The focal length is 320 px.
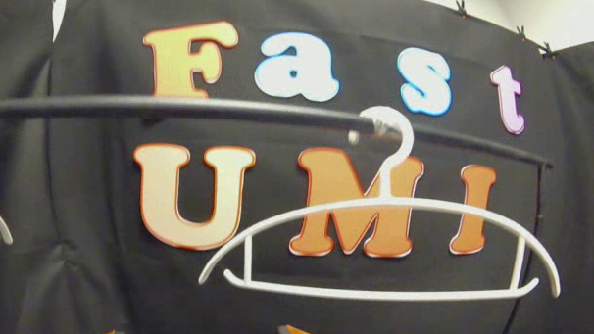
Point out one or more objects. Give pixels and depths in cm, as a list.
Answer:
- bare black garment rail [163, 107]: 20.3 cm

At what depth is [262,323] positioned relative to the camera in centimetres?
81.2

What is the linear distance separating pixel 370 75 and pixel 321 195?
42.3 cm

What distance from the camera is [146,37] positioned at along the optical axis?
0.82m

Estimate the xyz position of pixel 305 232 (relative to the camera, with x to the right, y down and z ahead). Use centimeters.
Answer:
(2.8, 20.3, 85.4)

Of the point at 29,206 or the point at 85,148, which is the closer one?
the point at 29,206

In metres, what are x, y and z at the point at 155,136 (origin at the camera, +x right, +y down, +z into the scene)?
(-0.375, -0.099, 0.777)

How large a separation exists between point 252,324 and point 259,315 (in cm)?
4.0

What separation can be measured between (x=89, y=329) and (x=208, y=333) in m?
0.38

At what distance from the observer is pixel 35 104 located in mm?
168

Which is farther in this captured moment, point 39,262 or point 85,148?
point 85,148

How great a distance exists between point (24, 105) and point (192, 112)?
133 millimetres

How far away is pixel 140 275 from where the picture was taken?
77.6 centimetres

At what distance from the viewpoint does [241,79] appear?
878 mm

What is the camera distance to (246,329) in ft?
2.64

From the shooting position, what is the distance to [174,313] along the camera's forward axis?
0.79m

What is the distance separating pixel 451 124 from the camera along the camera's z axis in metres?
0.85
